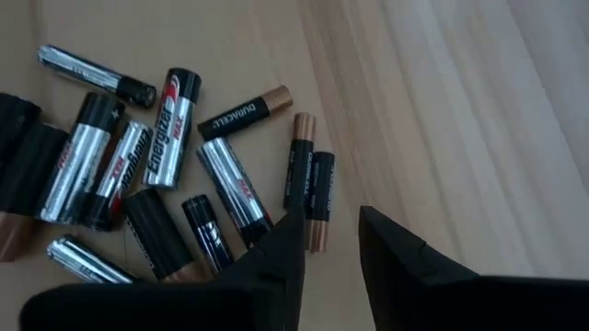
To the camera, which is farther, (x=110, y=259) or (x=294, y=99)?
(x=294, y=99)

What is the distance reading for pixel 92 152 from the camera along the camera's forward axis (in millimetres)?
109

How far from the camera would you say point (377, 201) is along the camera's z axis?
14.1cm

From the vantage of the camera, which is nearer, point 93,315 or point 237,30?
point 93,315

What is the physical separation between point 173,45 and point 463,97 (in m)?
0.151

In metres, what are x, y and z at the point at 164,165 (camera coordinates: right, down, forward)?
(-0.049, -0.001, 0.112)

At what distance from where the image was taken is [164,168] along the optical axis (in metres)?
0.112

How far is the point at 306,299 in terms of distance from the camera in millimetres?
125

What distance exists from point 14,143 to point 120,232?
4.7 centimetres

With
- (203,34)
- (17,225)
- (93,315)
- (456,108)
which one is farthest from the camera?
(456,108)

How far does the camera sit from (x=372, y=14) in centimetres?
16.3

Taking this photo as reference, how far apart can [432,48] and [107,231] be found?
180 millimetres

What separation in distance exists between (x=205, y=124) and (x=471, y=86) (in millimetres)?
145

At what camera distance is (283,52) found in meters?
0.146

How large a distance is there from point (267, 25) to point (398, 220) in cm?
11.4

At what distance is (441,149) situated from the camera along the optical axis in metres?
0.155

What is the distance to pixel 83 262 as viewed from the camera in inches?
4.05

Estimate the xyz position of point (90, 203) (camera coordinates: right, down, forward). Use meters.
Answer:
(-0.074, 0.013, 0.107)

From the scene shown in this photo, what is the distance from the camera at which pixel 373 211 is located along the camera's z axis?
100mm

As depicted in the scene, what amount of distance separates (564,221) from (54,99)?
253 millimetres

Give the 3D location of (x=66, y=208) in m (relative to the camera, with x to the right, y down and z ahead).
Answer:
(-0.080, 0.014, 0.103)

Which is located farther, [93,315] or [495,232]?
[495,232]

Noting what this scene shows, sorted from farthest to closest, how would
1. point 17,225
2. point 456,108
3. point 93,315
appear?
1. point 456,108
2. point 17,225
3. point 93,315
